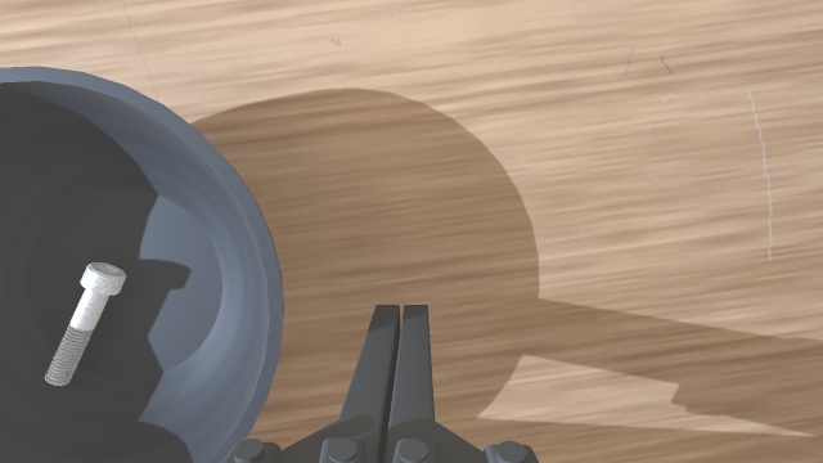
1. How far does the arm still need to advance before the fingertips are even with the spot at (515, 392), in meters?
0.008 meters ahead.
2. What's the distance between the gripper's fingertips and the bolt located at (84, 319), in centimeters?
Around 8.2 centimeters to the bolt located at (84, 319).
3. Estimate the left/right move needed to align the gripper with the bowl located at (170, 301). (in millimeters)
Maybe 64 millimeters to the left.
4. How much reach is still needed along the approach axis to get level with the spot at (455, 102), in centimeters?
It's 2.9 centimeters.
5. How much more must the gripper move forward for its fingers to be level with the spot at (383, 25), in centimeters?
3.4 centimeters.
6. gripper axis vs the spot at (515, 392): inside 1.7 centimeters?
No
